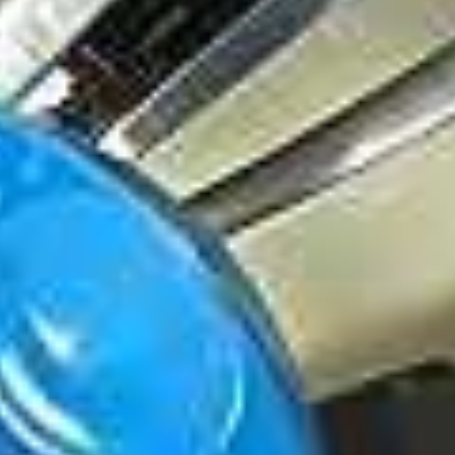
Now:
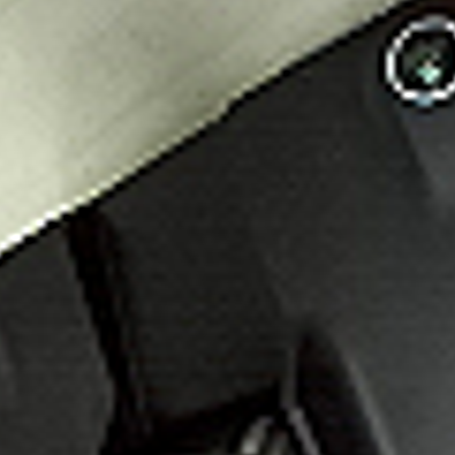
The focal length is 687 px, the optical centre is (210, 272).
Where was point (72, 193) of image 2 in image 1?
hidden
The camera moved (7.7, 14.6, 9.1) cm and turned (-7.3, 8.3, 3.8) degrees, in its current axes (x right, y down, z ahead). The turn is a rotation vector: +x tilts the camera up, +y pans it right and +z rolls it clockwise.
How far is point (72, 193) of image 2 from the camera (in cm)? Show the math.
In image 1: hidden, so can't triangulate
Depth ≈ 99.0 cm
